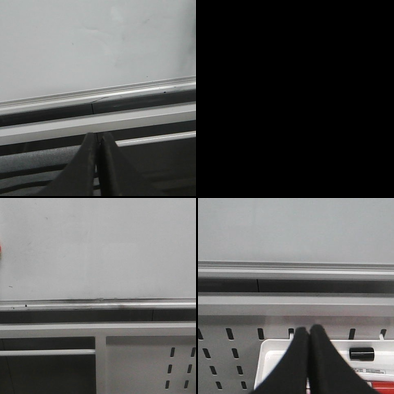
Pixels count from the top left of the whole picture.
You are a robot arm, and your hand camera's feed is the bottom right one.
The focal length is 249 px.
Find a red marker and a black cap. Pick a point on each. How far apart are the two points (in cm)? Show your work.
Red marker: pixel (383, 387), depth ~ 30.8 cm
Black cap: pixel (362, 353), depth ~ 33.9 cm
Gap in the image plane ~ 3.8 cm
Depth gap = 33.9 - 30.8 = 3.1 cm
Distance = sqrt(gap in the image plane**2 + depth gap**2) = sqrt(3.8**2 + 3.1**2) = 4.9 cm
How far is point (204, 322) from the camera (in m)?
0.334
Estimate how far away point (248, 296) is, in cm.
29.9
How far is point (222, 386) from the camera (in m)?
0.426
